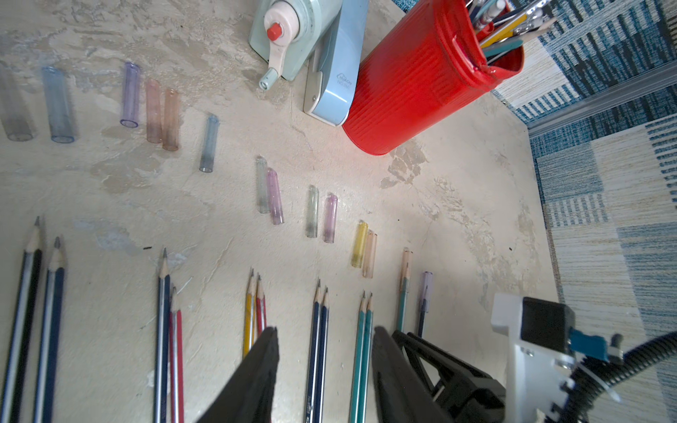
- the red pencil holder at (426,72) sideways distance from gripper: right by 0.085 metres
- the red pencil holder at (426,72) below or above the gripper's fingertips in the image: above
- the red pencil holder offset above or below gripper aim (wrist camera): up by 0.092 metres
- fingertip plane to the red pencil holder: 0.166 metres
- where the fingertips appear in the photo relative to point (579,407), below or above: above
